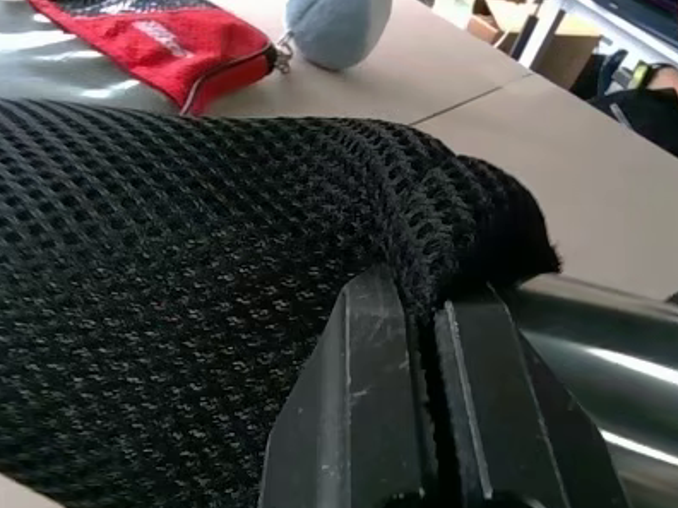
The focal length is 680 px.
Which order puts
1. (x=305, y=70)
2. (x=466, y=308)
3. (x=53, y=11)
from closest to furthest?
(x=466, y=308), (x=53, y=11), (x=305, y=70)

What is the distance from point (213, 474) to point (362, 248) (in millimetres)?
39

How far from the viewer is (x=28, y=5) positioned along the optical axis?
0.34 m

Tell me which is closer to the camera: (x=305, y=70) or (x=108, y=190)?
(x=108, y=190)

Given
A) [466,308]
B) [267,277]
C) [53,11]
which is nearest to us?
[466,308]

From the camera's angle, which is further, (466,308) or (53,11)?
(53,11)

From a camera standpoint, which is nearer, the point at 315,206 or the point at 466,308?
the point at 466,308

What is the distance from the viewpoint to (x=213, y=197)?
117 millimetres

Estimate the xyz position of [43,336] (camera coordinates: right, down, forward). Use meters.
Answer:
(-0.046, 0.013, 0.104)

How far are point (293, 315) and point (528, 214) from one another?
0.04m

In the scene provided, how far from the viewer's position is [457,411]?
65 millimetres

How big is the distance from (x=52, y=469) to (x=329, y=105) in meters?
0.35

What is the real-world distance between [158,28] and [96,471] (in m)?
0.31

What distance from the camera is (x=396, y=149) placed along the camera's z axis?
0.11 m

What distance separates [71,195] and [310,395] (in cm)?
7.3

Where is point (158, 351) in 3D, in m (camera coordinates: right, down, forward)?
(-0.027, 0.015, 0.101)

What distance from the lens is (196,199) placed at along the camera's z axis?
11.7 centimetres

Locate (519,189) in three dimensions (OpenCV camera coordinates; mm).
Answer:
(27, -10, 99)

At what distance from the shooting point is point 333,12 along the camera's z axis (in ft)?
1.39

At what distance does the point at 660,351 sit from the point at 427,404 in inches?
2.05

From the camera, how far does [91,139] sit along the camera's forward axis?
5.10 inches

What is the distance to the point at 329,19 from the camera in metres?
0.43

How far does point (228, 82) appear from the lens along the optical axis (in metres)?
0.37
